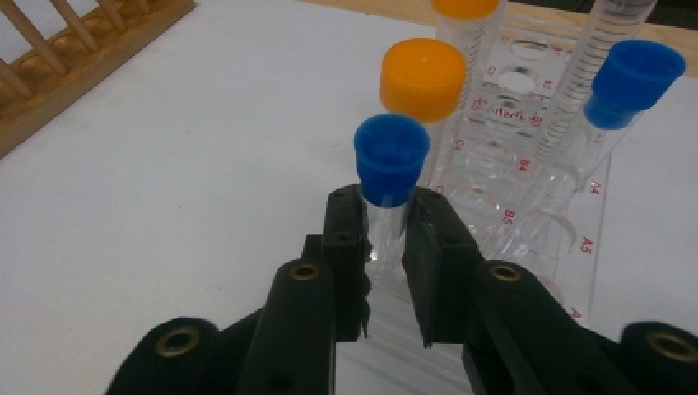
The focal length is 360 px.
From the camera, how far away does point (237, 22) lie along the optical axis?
0.325 metres

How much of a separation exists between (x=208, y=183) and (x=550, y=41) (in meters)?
0.303

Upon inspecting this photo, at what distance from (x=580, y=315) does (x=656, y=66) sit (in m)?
0.124

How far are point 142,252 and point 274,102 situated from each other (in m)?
0.133

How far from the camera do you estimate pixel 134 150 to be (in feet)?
0.808

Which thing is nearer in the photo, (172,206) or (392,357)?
(392,357)

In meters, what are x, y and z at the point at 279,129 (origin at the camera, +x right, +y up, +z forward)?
(-0.047, 0.048, 0.247)

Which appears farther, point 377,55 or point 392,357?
point 377,55

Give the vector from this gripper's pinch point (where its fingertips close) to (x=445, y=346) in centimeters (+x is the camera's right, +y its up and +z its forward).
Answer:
(3.5, -5.9, 5.0)

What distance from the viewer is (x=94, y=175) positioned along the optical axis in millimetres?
236

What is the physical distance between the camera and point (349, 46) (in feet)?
0.960

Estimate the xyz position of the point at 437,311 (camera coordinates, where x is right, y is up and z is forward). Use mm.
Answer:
(20, -25, 79)

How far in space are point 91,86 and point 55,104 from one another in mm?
30

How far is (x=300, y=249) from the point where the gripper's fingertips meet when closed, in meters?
0.093

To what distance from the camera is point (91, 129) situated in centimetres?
26.1

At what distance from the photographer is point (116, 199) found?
22.4 centimetres

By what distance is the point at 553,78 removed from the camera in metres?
0.256

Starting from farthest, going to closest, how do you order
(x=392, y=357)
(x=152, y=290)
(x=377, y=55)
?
(x=377, y=55) → (x=152, y=290) → (x=392, y=357)

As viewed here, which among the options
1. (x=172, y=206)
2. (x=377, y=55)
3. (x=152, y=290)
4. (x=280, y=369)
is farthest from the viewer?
(x=377, y=55)

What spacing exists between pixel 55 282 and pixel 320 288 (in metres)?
0.205

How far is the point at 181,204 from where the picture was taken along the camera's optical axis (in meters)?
0.218

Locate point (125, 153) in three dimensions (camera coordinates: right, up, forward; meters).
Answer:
(-0.153, 0.031, 0.245)

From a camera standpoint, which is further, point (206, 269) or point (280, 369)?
point (206, 269)

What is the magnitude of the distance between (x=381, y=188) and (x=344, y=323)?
0.102ft

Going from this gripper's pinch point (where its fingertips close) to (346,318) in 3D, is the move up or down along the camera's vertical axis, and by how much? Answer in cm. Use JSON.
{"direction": "down", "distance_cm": 1.9}

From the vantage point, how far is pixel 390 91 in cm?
8.7

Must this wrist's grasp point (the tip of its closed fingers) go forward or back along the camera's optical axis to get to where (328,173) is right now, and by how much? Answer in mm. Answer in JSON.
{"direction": "forward", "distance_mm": 111}
